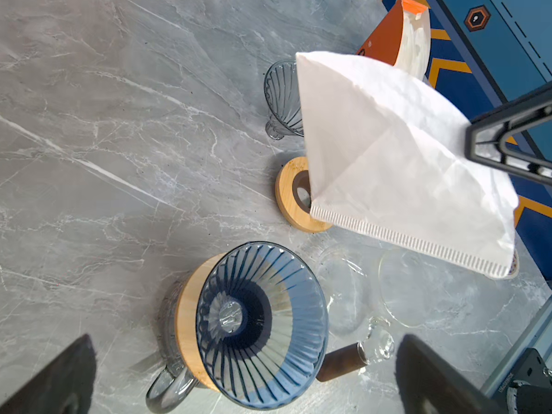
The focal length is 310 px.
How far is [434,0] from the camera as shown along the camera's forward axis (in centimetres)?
69.1

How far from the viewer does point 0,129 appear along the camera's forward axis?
11.80 inches

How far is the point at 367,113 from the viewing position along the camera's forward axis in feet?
0.520

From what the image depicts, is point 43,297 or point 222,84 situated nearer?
point 43,297

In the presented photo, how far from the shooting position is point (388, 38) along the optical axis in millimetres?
514

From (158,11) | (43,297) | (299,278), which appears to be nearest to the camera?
(299,278)

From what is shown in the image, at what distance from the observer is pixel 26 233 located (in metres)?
0.291

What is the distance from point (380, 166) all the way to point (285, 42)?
0.440 meters

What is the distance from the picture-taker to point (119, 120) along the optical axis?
36.0 centimetres

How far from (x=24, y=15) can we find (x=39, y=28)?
0.023 m

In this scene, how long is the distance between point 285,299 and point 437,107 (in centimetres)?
16.7

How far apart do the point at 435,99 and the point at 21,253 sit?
362mm

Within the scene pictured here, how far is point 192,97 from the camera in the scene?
415 millimetres

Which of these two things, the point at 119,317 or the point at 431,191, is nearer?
the point at 431,191

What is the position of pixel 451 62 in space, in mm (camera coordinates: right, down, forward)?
(391, -306, 712)

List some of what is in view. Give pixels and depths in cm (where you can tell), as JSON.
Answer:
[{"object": "white folded paper filter", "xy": [392, 163], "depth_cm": 16.6}, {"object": "blue ribbed glass dripper", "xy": [277, 288]}]

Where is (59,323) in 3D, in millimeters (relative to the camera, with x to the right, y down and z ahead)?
(-205, 102, 288)

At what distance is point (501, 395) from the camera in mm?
516
